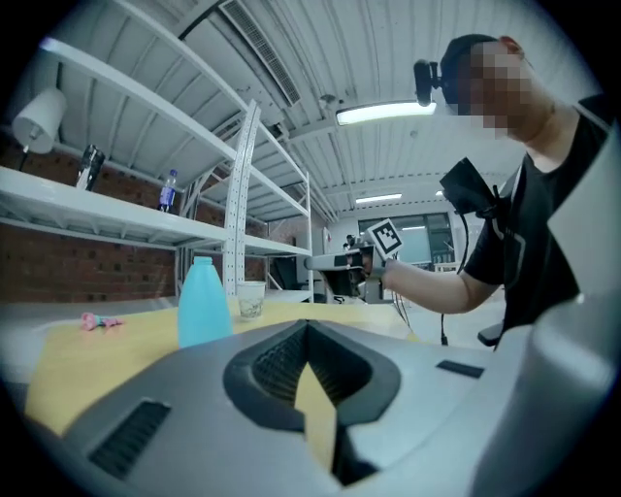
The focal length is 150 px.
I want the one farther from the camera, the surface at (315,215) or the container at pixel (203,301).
the surface at (315,215)
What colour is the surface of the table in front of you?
Yellow
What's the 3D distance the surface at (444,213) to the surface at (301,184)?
~5.10 meters
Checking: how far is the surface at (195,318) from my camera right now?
~0.14 meters
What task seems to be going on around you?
Handling tabletop objects with hand-held grippers
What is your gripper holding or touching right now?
Your gripper doesn't appear to be holding anything.
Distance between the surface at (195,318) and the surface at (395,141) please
~3.05 meters
